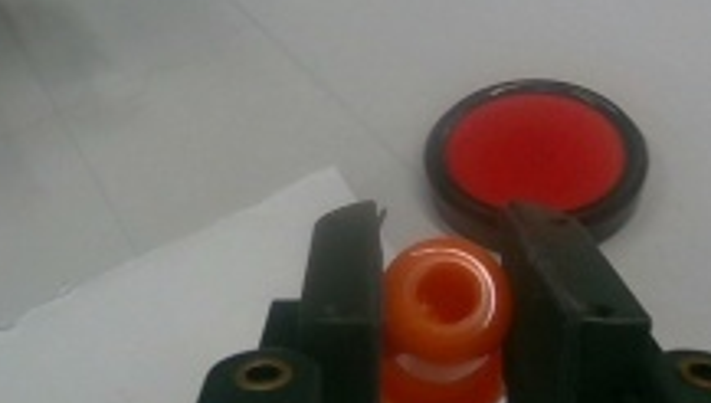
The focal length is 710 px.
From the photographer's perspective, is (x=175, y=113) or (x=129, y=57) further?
(x=129, y=57)

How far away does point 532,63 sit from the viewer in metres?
0.273

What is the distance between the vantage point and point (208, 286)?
221 mm

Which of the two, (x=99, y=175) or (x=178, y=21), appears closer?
(x=99, y=175)

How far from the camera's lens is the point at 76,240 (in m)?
0.244

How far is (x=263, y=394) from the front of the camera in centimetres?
6.7

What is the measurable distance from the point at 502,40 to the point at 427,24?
0.034 metres

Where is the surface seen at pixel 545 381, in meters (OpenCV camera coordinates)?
(0.021, 0.020, 0.079)

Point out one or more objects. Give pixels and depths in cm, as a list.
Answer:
- orange spool (443,329): 9.1 cm
- red disc (535,155): 22.2 cm

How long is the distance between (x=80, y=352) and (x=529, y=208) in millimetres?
157

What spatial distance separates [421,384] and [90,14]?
30.6 cm

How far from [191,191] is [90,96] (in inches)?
3.23

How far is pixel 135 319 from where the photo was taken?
0.216 metres

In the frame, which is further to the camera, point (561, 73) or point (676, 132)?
point (561, 73)

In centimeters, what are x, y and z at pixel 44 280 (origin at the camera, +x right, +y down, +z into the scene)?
(-10.1, 2.6, 23.4)

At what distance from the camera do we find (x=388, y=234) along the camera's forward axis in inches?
8.89

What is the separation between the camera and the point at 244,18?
0.323 m

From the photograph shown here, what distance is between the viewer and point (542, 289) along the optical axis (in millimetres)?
82
